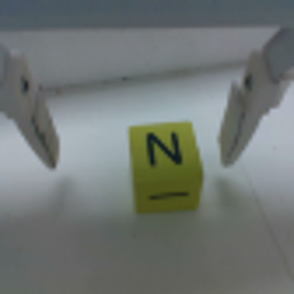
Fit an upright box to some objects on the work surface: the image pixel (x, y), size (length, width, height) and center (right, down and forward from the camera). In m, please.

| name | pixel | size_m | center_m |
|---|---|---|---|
| yellow cube | [166, 162] | [0.035, 0.034, 0.033] | [0.009, 0.012, 0.196] |

